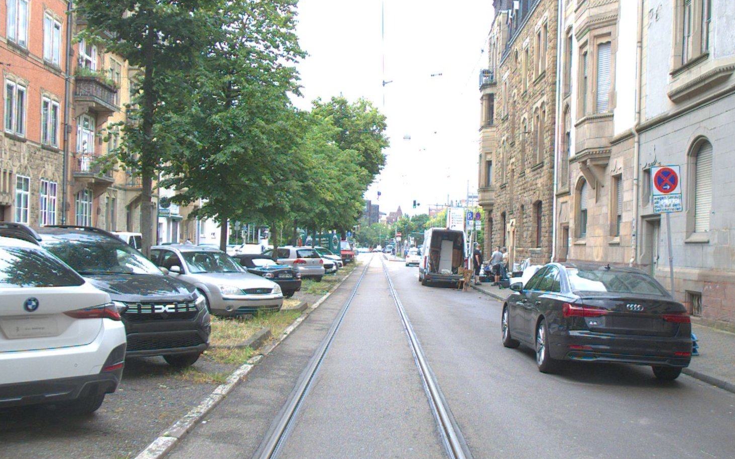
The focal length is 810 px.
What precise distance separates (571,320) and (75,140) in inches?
1360

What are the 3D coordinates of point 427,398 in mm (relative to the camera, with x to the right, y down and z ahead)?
(621, 1684, 8442)

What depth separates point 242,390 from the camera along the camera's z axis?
28.4 ft

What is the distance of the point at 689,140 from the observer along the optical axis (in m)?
18.5

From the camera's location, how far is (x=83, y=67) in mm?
40702

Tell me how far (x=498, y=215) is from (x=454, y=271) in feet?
35.7

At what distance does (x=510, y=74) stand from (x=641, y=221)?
22923mm

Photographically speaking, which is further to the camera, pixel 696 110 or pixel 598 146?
pixel 598 146

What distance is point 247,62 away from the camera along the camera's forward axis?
20195mm

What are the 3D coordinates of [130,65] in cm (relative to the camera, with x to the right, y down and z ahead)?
(-430, -285, 1497)

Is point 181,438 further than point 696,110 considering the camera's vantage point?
No

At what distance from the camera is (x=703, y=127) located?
17.7 metres

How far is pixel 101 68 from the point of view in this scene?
43.3 m

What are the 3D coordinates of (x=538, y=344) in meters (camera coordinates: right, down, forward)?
(2.29, 1.48, 10.84)

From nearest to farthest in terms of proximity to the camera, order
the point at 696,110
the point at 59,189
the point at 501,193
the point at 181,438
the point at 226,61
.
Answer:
the point at 181,438 < the point at 696,110 < the point at 226,61 < the point at 59,189 < the point at 501,193

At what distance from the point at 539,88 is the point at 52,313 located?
103 feet

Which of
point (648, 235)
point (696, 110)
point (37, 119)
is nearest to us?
point (696, 110)

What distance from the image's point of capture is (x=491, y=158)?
49695mm

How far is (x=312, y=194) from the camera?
3171 centimetres

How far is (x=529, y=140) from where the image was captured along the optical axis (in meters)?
37.3

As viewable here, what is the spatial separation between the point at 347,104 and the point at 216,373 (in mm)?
54731

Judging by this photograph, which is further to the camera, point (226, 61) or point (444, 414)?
point (226, 61)

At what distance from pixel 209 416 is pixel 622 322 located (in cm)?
534
